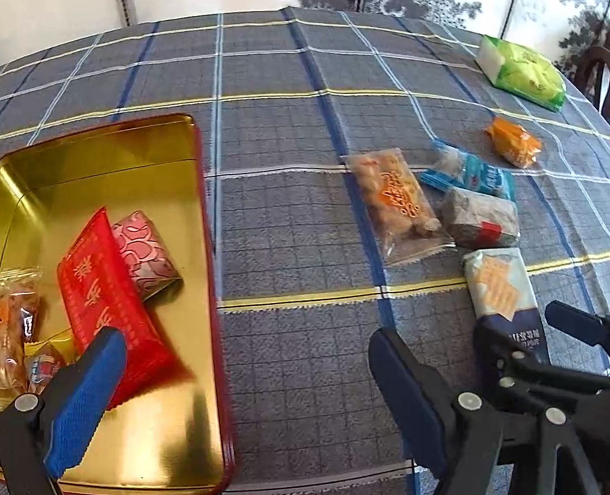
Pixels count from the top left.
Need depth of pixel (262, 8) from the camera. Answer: 59.0 cm
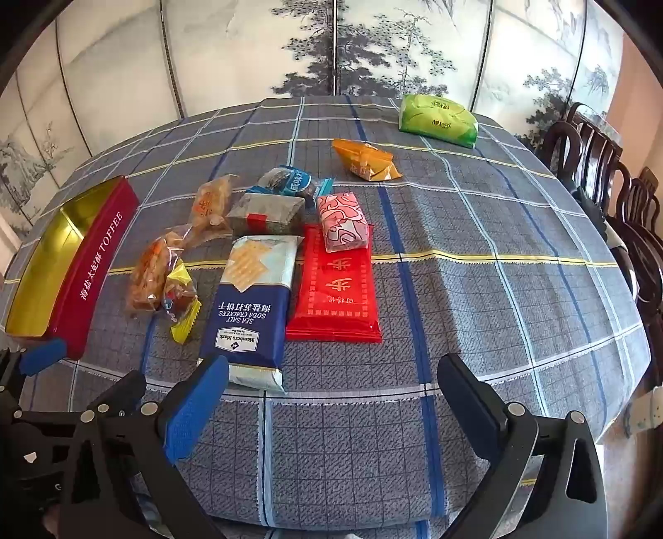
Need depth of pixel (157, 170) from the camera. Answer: 31.8 cm
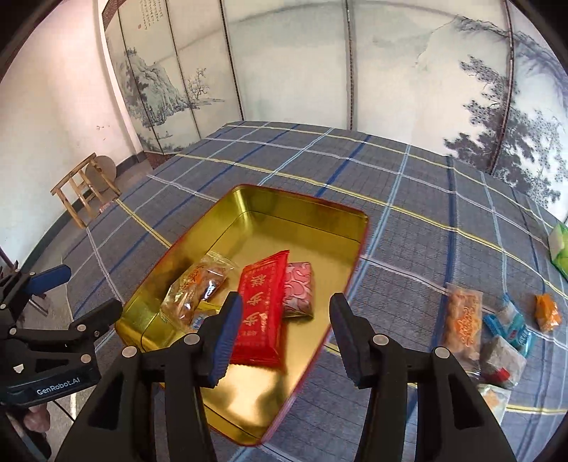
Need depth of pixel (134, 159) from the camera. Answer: 238.4 cm
